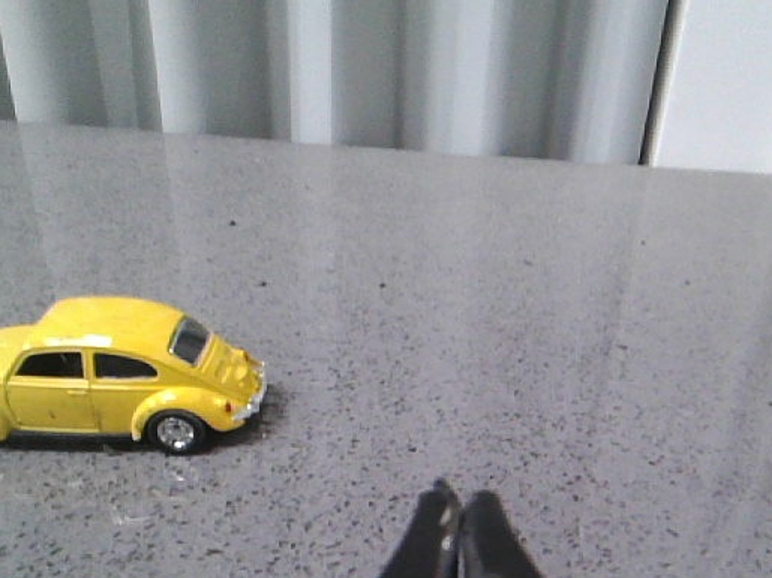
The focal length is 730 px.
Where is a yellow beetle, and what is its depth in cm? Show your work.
Pixel: (110, 364)
Endpoints: (117, 433), (123, 297)
Apparent span = √((123 − 117)² + (433 − 297)²) = 136 px
Physical span ≈ 4.8 cm
Depth = focal length × physical span ÷ apparent span = 730 × 4.8 ÷ 136 = 25.8 cm
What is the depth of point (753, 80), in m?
0.611
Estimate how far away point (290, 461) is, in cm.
25.2
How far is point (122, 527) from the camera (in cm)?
21.8
